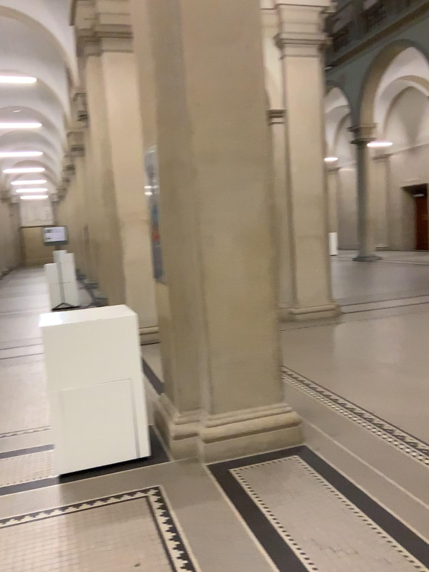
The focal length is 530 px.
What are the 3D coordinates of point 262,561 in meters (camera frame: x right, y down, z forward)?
(0.22, 1.25, 2.36)

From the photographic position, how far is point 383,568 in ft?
7.39

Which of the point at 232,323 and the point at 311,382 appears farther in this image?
the point at 311,382

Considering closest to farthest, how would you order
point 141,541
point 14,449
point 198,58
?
point 141,541 → point 198,58 → point 14,449

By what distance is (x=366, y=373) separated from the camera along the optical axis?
493 cm

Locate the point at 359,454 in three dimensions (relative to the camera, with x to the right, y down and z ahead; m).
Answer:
(0.93, 1.09, 3.37)

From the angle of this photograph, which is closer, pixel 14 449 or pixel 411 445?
pixel 411 445

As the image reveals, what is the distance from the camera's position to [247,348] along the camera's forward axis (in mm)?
3552

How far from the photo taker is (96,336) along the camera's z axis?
3.38 metres

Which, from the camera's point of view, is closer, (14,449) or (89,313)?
(89,313)

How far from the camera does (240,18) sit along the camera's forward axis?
3330 millimetres

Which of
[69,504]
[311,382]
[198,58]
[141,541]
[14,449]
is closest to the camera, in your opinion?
[141,541]

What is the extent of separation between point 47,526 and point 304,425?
6.37ft

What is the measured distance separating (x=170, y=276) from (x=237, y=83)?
1.33 meters

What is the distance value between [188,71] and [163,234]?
104 cm

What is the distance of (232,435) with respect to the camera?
352cm

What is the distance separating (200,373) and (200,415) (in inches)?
11.3

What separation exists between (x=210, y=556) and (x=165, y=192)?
2158 millimetres

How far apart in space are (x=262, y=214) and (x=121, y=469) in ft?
6.25

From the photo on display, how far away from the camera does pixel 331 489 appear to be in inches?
116

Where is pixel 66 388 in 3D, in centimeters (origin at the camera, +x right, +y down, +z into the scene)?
(-94, 65, 333)

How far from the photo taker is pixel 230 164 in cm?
341

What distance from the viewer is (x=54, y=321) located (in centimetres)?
334
